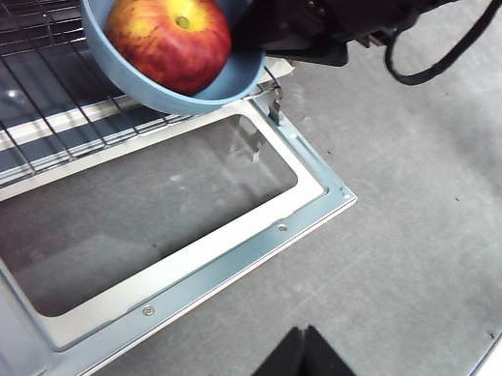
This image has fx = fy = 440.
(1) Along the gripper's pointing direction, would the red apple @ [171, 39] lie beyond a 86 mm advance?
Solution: Yes.
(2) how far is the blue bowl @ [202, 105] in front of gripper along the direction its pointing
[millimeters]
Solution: Something like 188 mm.
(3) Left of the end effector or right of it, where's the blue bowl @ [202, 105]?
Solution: I'd say left.
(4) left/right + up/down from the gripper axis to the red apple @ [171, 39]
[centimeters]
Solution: You'd move 8.2 cm to the left and 8.7 cm up.
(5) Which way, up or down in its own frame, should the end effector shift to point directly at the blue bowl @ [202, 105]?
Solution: Shift up.
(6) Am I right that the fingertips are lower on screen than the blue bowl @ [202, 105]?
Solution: Yes.
